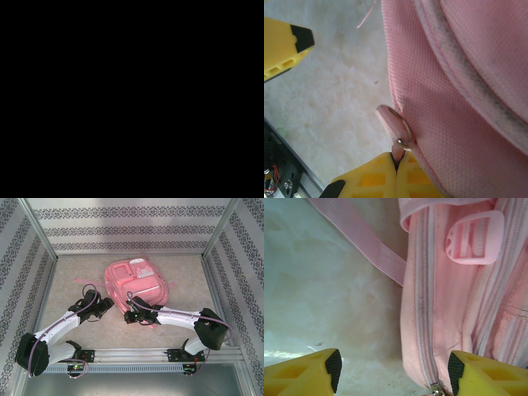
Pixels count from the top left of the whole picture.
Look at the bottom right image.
**Question:** Where along the depth axis is the pink strap at x=367, y=243, counting from the camera (cm)?
**Answer:** 16.8

**Question:** Say whether the arm needs to shift left or right to align with the pink strap at x=367, y=243.
**Answer:** left

**Question:** Can you tell how far the closed zip at x=423, y=301 is from the camera (cm)?
**Answer:** 14.1

**Question:** How far up or down in the gripper frame must the TCP shift to be aligned with the pink strap at x=367, y=243 (cm)? Positive means down.
**Answer:** -4.9

**Question:** How far do I need to slide sideways to line up with the closed zip at x=423, y=301 (cm)? Positive means right.
**Answer:** 2.5

**Question:** My hand camera: how far up or down to the closed zip at x=423, y=301 from my aim (cm)? Use signs: + is down.
**Answer:** -0.8

